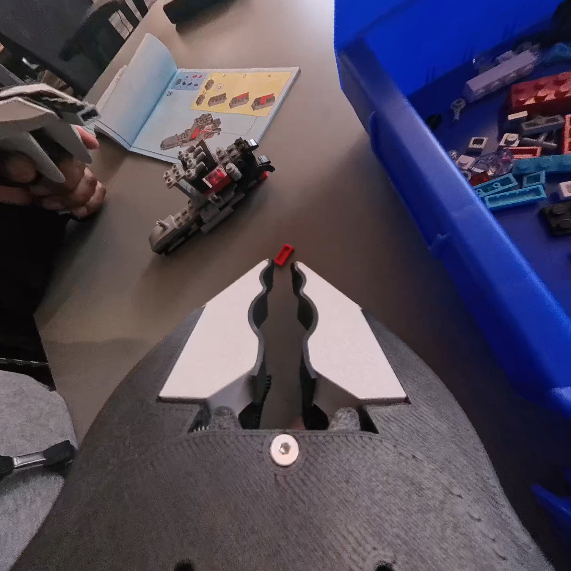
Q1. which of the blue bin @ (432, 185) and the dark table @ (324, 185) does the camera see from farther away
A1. the dark table

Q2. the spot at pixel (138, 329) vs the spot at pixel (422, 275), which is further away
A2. the spot at pixel (138, 329)

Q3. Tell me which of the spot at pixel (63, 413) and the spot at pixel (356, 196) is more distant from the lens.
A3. the spot at pixel (63, 413)

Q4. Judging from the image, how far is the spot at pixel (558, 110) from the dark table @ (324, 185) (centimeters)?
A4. around 13.1 cm

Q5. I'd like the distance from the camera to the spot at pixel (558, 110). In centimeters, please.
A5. around 13.1 cm

